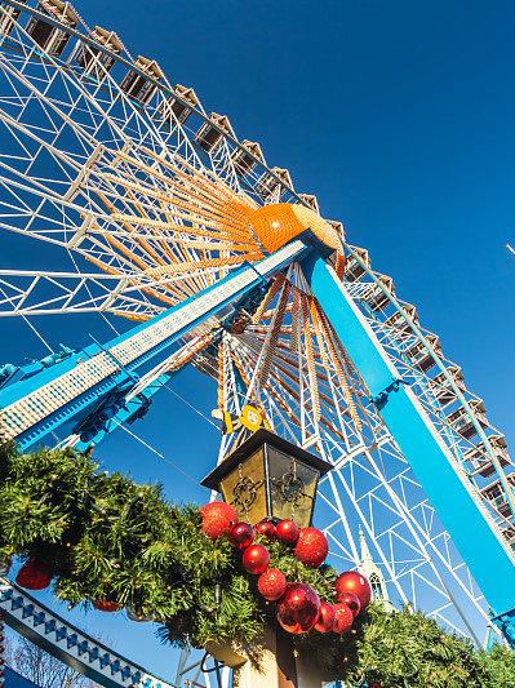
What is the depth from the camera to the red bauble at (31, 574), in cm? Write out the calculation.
Edges: (15, 576), (53, 576)
Physical span across the view ≈ 16.0 cm
Span in pixels = 53 - 15 = 38 px
Focal length ≈ 570 px
Depth = focal length · physical span / span in pixels = 570 · 16.0 / 38 = 240.0 cm
